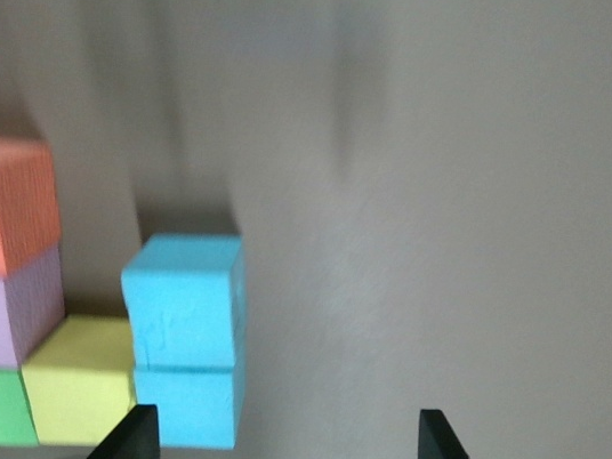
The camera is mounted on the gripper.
[request] Can the hand, opened 100 millimetres, get around the yellow block at column 79, row 385?
[reply] yep
[request] Say how far the yellow block at column 79, row 385 is from the light blue block at column 183, row 284. In millimeters, please.
[reply] 96 millimetres
[request] Find the distance between the yellow block at column 79, row 385 and the camera. In millimeters, please.
[reply] 259 millimetres
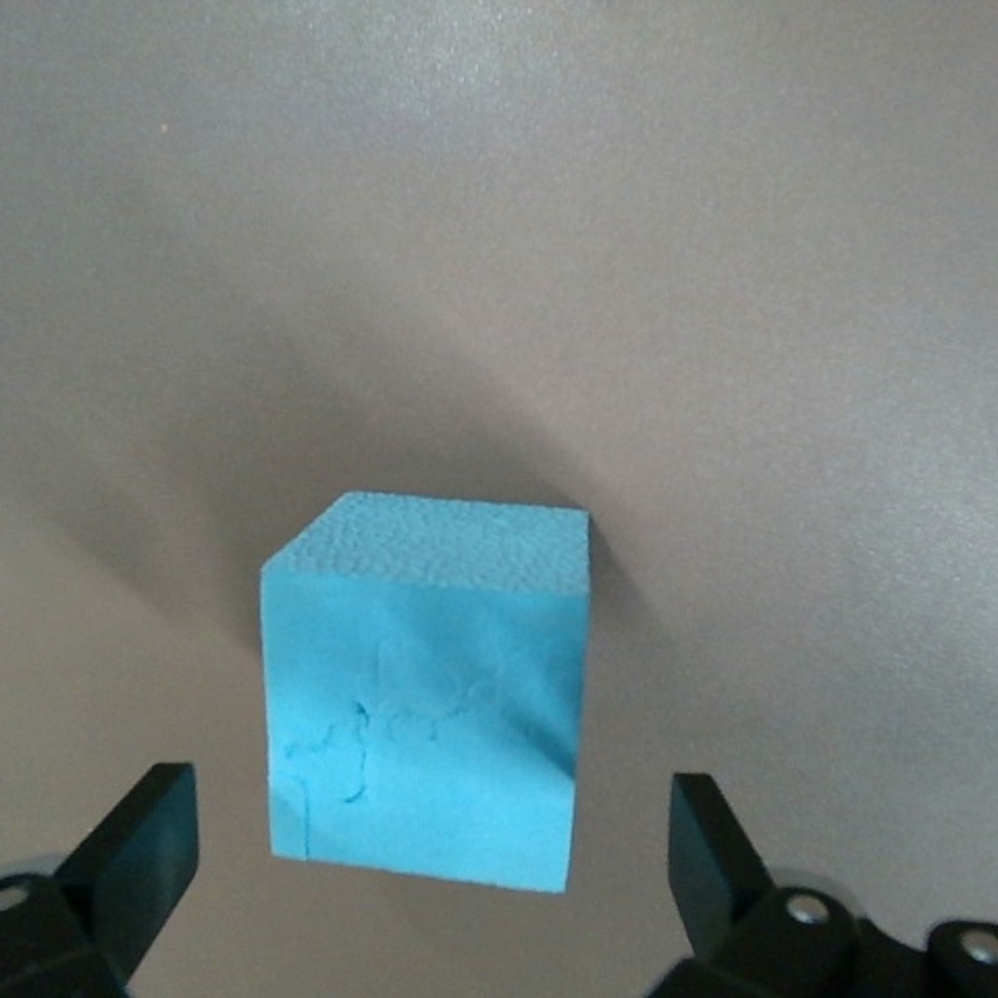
[request] Can the hand, opened 100 millimetres, get around the light blue block?
[reply] yep
[request] Find the distance between the light blue block and the camera. In millimeters, please.
[reply] 141 millimetres
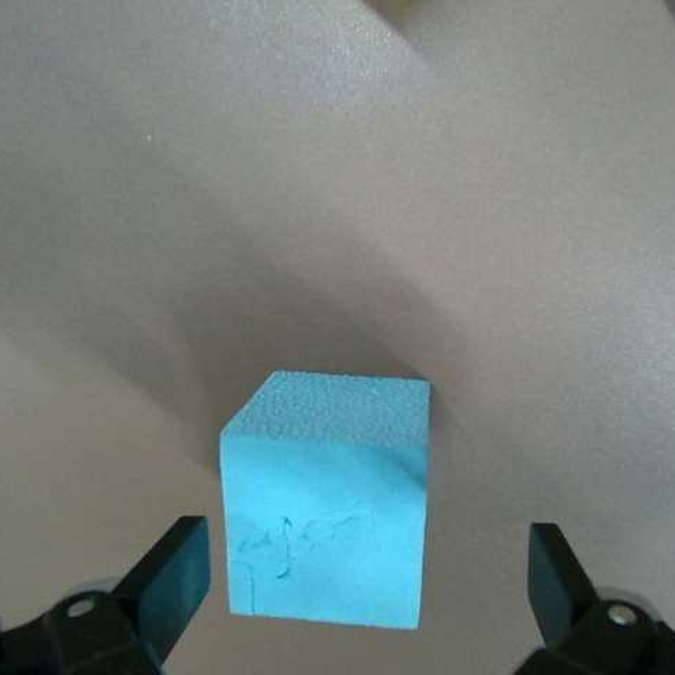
[request] Find the distance between the light blue block and the camera. In millimeters, please.
[reply] 150 millimetres
